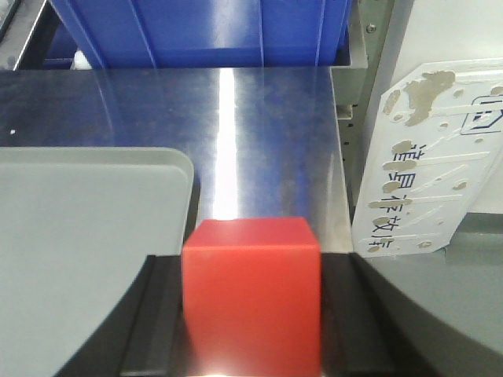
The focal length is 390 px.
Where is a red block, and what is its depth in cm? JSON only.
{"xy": [251, 294], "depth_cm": 9.3}
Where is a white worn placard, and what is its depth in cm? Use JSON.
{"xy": [428, 157], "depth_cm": 84.4}
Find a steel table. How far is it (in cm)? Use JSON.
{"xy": [236, 118], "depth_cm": 42.0}
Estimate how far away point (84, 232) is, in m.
0.334
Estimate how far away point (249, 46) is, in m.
0.461
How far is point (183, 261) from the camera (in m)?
0.092
